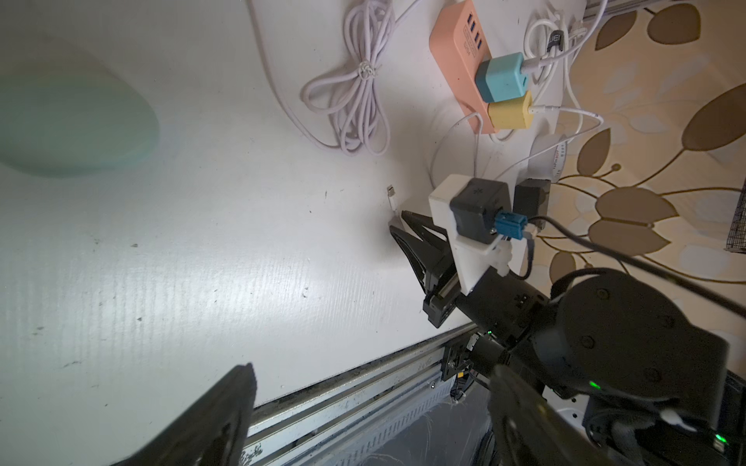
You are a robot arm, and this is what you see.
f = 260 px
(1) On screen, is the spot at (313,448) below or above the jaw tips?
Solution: Below
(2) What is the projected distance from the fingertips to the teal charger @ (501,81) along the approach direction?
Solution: 26.3 cm
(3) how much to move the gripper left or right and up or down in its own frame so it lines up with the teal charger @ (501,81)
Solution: Right: 14.3 cm and up: 9.7 cm
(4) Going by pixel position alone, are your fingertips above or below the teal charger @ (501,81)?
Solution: Below
